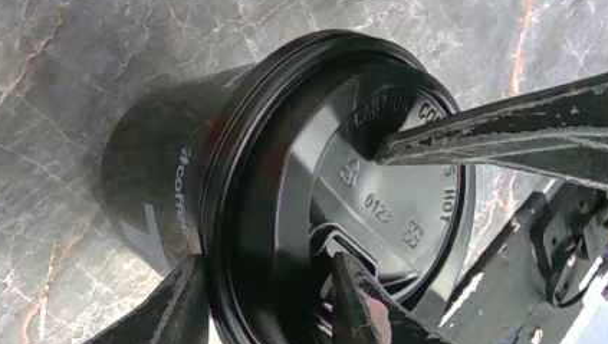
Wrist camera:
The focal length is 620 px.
The image puts pixel (477, 193) at a depth of 36.3 centimetres.
Comparing pixel (282, 216) and pixel (377, 340), the smaller distance from the camera belongs to pixel (377, 340).
Between pixel (247, 154) and pixel (265, 38), the one more in the foreground is pixel (247, 154).
From pixel (247, 154) to pixel (377, 340) it is 5.6 centimetres.
In the comparison between pixel (316, 141) and pixel (421, 19), the closer to the camera is pixel (316, 141).
